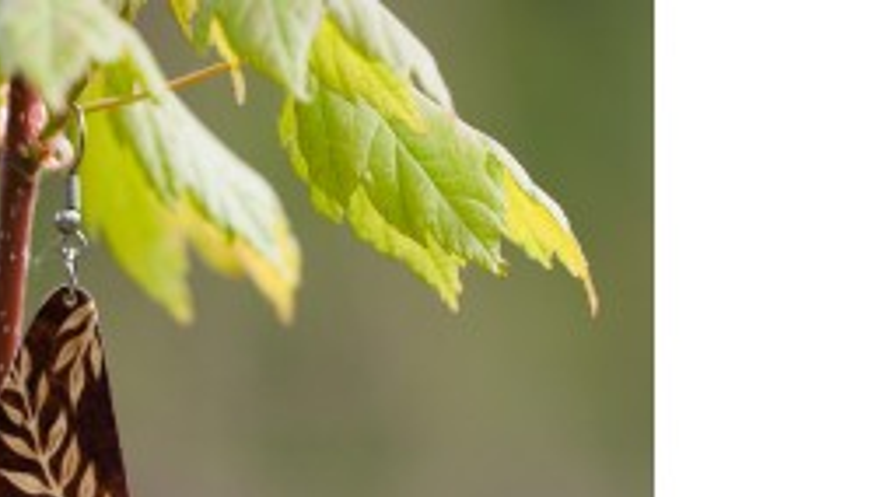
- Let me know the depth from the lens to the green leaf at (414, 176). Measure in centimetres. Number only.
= 40.5
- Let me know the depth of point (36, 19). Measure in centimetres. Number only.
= 35.7
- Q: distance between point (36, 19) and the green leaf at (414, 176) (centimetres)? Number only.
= 6.7
